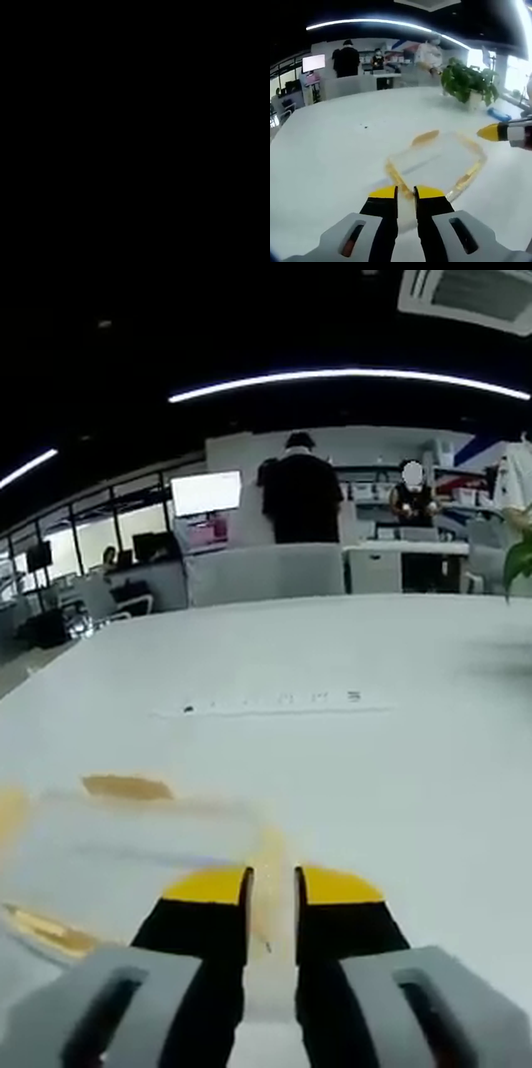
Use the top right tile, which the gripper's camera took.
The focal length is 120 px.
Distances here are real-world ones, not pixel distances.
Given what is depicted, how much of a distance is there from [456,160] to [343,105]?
2.165 feet

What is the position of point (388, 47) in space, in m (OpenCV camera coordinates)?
(-0.514, -3.250, 3.656)

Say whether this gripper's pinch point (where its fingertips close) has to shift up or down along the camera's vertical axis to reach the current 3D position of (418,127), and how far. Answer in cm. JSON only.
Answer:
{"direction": "up", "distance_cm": 6.4}

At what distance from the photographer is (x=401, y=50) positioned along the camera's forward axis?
3.82m

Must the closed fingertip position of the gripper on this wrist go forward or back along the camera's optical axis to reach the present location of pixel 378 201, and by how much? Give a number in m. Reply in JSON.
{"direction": "back", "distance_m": 0.050}

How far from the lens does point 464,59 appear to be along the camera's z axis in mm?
3888

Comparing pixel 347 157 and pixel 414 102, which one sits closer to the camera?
pixel 347 157

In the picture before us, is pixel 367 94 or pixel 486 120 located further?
pixel 367 94

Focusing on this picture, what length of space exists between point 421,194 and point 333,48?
460.7 centimetres

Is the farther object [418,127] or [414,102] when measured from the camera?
[414,102]

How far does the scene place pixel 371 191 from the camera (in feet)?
0.63

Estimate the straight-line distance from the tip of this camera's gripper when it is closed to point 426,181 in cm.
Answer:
11.4

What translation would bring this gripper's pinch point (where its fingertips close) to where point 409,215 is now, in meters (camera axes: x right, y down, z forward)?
(0.011, 0.088, 0.028)

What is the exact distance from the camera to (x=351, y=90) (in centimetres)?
84.1

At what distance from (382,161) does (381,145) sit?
6.5cm

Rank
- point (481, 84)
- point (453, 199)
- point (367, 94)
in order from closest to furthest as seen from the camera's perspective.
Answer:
1. point (453, 199)
2. point (481, 84)
3. point (367, 94)

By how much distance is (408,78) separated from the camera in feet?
5.83

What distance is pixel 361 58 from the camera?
338.0 cm

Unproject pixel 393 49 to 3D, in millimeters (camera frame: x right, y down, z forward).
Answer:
(-322, -3195, 3713)

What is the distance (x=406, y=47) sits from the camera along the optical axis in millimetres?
3838

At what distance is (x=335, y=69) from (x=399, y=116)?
1.85 meters

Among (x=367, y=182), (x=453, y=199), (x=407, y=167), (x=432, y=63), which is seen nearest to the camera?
(x=453, y=199)

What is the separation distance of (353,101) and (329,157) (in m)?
0.53

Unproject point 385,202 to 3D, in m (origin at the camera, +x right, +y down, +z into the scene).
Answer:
(-0.012, 0.053, 0.074)

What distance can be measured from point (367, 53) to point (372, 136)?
14.430ft

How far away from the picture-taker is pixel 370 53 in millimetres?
3487

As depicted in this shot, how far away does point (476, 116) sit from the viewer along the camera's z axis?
514mm
